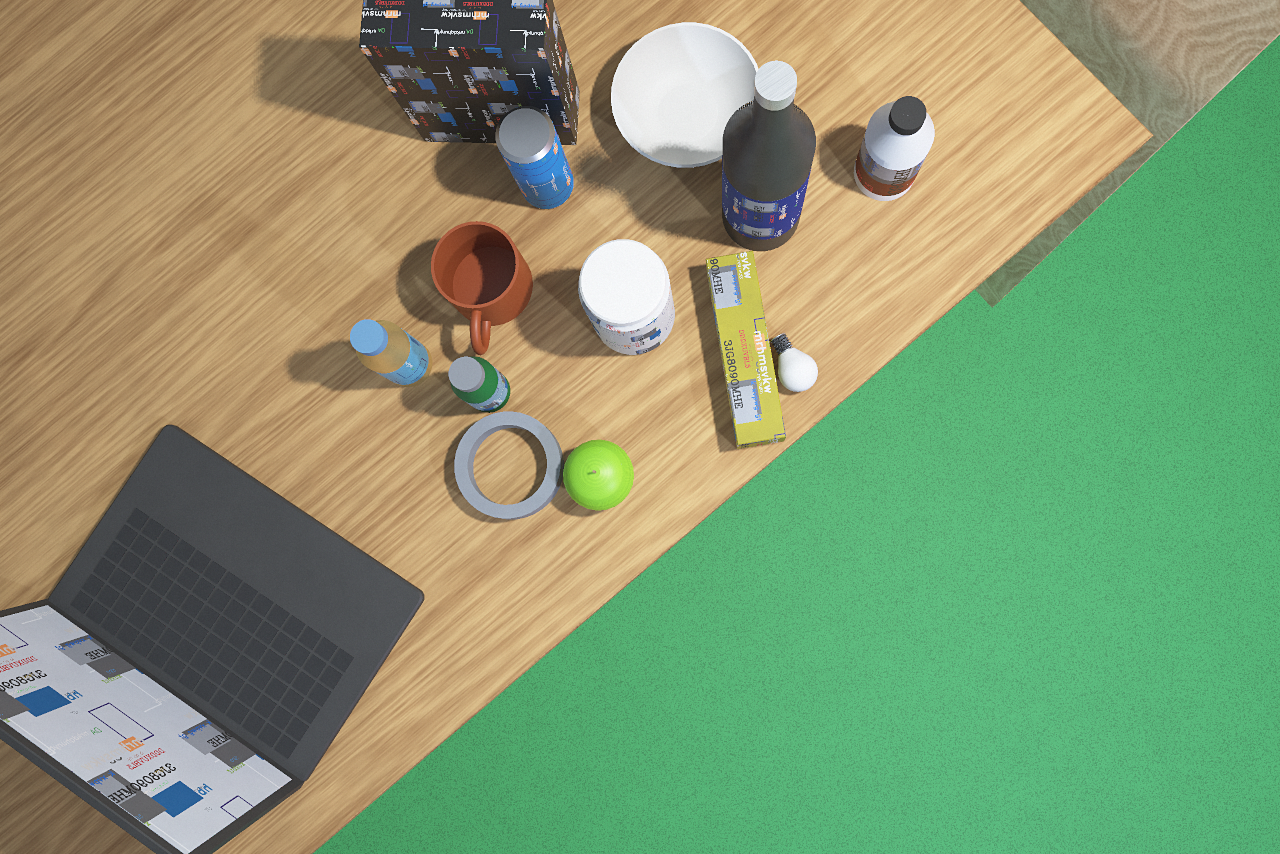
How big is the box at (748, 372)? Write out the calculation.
Physical span ≈ 18.1 cm
Opposite edges: (728, 255), (761, 444)
Apparent span = √((761 - 728)² + (444 - 255)²) = 192 px
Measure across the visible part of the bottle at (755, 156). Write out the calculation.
Physical span ≈ 7.3 cm
Opposite edges: (722, 156), (813, 156)
Apparent span = 813 - 722 = 91 px
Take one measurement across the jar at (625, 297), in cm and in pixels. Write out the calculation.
Physical span ≈ 7.7 cm
Opposite edges: (588, 316), (668, 276)
Apparent span = √((668 - 588)² + (316 - 276)²) = 89 px
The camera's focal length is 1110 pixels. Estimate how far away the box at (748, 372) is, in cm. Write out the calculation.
Depth = focal length × physical span / apparent span = 1110 × 18.1 / 192 = 104.6 cm
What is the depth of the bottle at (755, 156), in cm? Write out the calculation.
Depth = focal length × physical span / apparent span = 1110 × 7.3 / 91 = 89.0 cm
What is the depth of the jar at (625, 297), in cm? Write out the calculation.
Depth = focal length × physical span / apparent span = 1110 × 7.7 / 89 = 96.0 cm
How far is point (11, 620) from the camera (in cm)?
101.5
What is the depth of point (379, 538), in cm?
107.6
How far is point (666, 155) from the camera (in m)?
1.084
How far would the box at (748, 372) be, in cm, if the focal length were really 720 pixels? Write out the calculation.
Depth = focal length × physical span / apparent span = 720 × 18.1 / 192 = 67.9 cm
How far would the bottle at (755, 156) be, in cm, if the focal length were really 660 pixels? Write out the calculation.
Depth = focal length × physical span / apparent span = 660 × 7.3 / 91 = 52.9 cm
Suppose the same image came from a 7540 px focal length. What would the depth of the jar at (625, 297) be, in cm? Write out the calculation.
Depth = focal length × physical span / apparent span = 7540 × 7.7 / 89 = 652.3 cm
